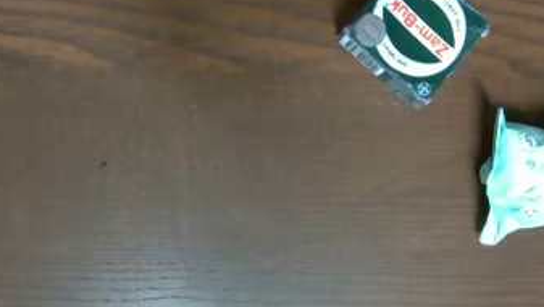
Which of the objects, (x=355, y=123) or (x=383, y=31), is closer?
(x=383, y=31)

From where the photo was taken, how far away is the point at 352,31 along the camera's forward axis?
29.7 cm

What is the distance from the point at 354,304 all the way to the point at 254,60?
16.0 centimetres

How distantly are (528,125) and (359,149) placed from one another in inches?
4.44

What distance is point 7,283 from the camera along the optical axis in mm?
300

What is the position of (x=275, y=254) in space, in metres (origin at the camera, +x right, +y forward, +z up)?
(0.002, 0.314, -0.061)

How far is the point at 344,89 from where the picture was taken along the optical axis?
0.32 metres

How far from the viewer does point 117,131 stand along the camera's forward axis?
0.31m

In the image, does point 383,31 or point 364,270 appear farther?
point 364,270

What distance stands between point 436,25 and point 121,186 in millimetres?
202

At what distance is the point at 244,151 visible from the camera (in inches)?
12.31

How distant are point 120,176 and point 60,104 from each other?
0.170ft

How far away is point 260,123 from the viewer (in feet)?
1.03

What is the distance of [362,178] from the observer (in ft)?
1.05

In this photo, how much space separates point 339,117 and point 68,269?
18.1cm

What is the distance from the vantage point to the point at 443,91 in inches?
12.75

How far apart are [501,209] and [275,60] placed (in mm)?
161

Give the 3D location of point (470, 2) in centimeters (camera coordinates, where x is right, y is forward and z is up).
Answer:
(12.4, 32.6, 9.4)

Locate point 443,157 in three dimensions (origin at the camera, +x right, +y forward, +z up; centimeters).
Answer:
(10.8, 32.4, -0.3)

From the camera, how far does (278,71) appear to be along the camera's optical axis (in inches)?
12.40
